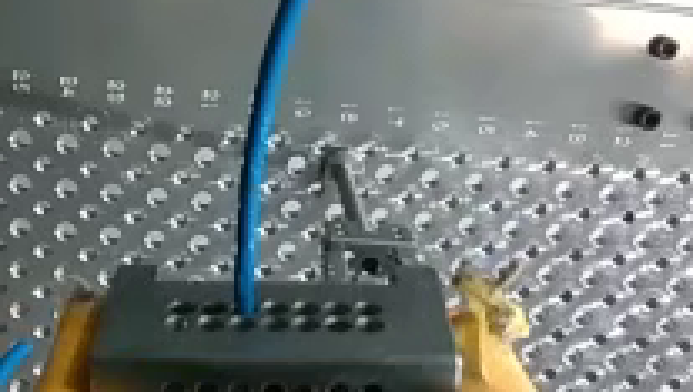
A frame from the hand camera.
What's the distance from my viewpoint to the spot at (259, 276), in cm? 46.1cm.
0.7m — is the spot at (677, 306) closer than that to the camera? Yes.
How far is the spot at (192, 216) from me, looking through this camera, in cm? 45.0cm.
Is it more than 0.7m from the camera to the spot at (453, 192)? No.
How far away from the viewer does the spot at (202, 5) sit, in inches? 16.7in.
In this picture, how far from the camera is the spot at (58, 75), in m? 0.428m.
